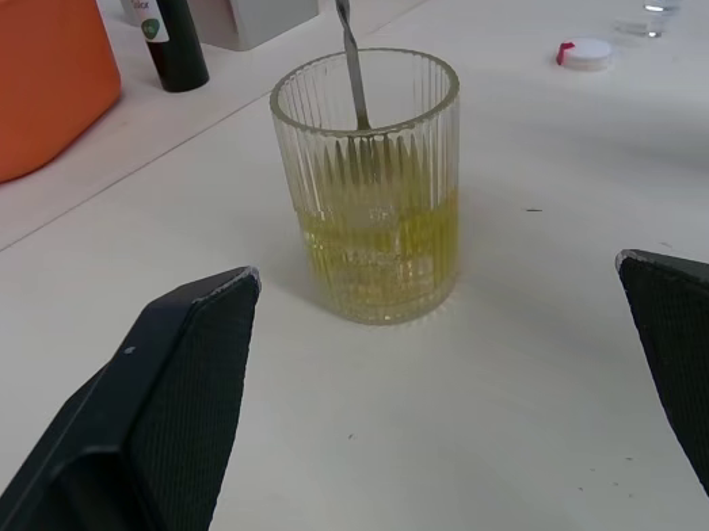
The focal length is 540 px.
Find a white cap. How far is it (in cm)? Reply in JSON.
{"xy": [587, 54], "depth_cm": 38.9}
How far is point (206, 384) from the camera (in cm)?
7.4
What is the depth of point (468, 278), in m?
0.24
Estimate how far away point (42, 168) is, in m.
0.35
